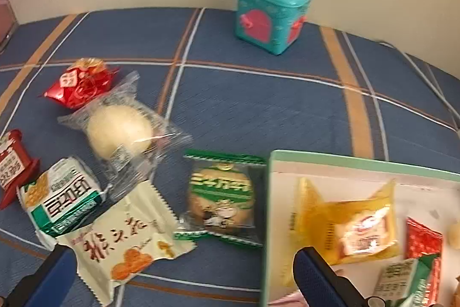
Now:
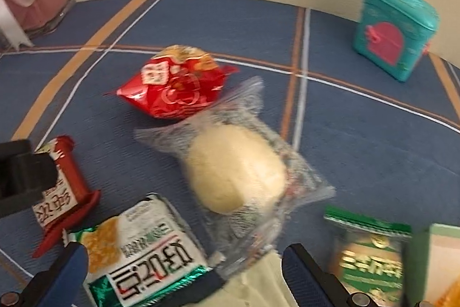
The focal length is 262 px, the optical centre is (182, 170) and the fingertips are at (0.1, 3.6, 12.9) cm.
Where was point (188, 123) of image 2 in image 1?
[85, 107]
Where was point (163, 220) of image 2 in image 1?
[74, 167]
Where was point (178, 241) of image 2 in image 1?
[82, 178]
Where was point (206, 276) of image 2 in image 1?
[102, 199]
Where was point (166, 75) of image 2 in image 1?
[75, 79]
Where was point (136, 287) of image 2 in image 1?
[58, 208]
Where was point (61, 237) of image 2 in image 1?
[16, 192]
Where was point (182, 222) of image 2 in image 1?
[86, 168]
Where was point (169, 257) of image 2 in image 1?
[77, 188]
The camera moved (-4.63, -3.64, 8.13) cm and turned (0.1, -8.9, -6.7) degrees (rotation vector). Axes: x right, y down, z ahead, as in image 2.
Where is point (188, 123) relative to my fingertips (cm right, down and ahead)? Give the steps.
Same point in image 1: (85, 107)
Lens distortion: too large to triangulate
Depth ~ 14.3 cm
Right of the camera = (x - centre x) * depth / focal length = (188 - 182) * 14.3 / 262 = 0.3 cm
Down from the camera = (y - centre y) * depth / focal length = (123 - 170) * 14.3 / 262 = -2.6 cm
From the fingertips = (right, down, depth) - fingertips = (0.3, -2.6, 14.3) - (0.1, 3.6, 12.9) = (0.2, -6.2, 1.4) cm
Between the fingers? no
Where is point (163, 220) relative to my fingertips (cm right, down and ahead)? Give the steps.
Same point in image 1: (74, 167)
Lens distortion: small
Without the rotation = (74, 167) rotated by (-0.1, 8.9, 6.7) degrees = (120, 158)
Shift in y = 158 - 220 = -62 px
Pixels from centre = 158 - 170 = -12 px
Depth = (focal length * move down - pixels from centre * move ahead) / shift = (262 * (-3.64) - (-12) * 8.13) / (-62) = (-953.68 - (-97.56)) / (-62) = -856.12 / (-62) = 13.8 cm
Right of the camera = (x - centre x) * depth / focal length = (163 - 182) * 13.8 / 262 = -1.0 cm
Down from the camera = (y - centre y) * depth / focal length = (220 - 170) * 13.8 / 262 = 2.6 cm
From the fingertips = (right, down, depth) - fingertips = (-1.0, 2.6, 13.8) - (0.1, 3.6, 12.9) = (-1.1, -1.0, 0.9) cm
Between the fingers? maybe
